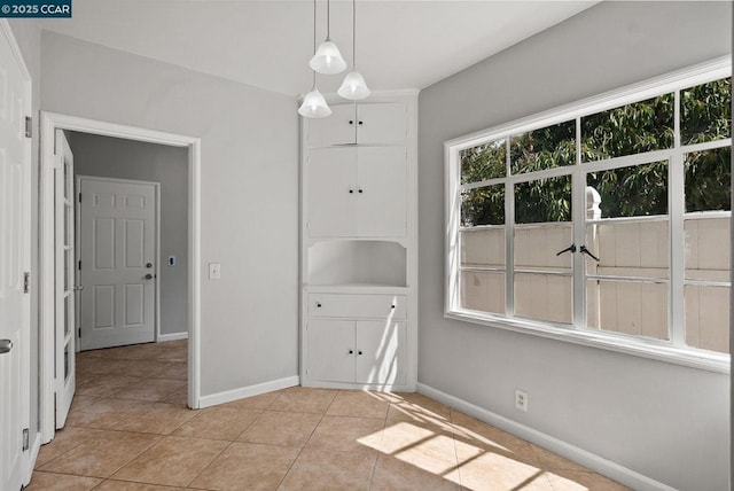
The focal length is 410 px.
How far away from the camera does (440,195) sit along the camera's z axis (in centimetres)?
334

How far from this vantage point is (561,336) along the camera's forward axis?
242 centimetres

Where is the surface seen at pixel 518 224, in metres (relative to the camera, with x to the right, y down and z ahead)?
(1.06, -0.15, 2.85)

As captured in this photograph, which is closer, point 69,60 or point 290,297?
point 69,60

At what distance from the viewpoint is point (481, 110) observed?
2.99m

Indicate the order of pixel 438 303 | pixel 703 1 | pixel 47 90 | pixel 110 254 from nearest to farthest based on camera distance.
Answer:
pixel 703 1, pixel 47 90, pixel 438 303, pixel 110 254

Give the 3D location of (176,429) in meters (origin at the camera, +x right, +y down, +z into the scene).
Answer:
(-1.30, 1.25, 2.79)

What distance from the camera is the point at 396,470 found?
2.27m

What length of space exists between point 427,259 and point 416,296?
0.34 metres

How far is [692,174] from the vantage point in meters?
2.00

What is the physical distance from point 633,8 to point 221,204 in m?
2.94

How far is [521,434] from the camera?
8.71ft

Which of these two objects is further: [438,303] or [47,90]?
[438,303]

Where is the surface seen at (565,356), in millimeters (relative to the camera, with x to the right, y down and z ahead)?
(1176, 654, 2426)

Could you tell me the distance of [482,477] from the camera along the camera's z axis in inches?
86.7

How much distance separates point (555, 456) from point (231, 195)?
9.59 ft

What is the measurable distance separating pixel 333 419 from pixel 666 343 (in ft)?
6.91

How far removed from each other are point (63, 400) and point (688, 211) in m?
3.97

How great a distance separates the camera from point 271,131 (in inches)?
141

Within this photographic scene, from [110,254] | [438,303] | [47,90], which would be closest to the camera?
[47,90]

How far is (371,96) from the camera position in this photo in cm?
361

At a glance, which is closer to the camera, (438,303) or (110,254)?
(438,303)

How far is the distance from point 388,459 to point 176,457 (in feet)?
4.09
